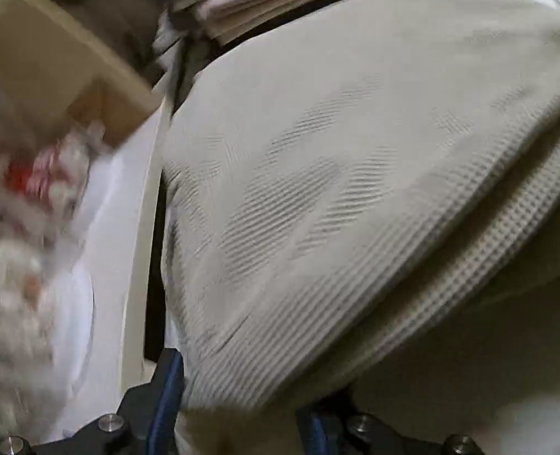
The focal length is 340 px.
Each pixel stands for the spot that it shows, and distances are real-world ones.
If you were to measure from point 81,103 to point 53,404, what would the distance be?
1.100 feet

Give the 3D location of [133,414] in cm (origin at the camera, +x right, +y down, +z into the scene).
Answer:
(-3.7, 4.8, 7.1)

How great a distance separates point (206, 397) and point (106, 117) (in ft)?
1.271

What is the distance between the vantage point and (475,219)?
0.227ft

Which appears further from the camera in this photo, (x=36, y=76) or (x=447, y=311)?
(x=36, y=76)

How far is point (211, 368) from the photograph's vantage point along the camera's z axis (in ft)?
0.298

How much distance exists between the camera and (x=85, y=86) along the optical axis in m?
0.333

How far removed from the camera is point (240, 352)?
0.086 m

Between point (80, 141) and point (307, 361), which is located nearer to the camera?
point (307, 361)

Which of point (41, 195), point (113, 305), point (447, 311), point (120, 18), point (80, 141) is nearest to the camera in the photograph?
point (447, 311)

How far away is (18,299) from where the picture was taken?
198 mm

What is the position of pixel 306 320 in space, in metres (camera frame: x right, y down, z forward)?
(0.007, 0.021, 0.077)

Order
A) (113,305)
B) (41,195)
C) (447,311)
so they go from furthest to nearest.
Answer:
(41,195) → (113,305) → (447,311)

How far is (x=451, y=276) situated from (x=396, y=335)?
19 mm

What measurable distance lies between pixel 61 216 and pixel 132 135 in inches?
5.70

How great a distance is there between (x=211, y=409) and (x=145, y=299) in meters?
0.150

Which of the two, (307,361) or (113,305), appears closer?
(307,361)

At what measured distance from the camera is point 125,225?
0.875ft

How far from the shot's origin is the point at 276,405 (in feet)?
0.267

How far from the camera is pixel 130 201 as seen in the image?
0.285 meters

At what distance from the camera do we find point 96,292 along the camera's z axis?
9.36 inches

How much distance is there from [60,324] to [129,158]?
0.202 meters

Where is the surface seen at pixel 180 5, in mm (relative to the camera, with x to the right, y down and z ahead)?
(-108, -280, 341)
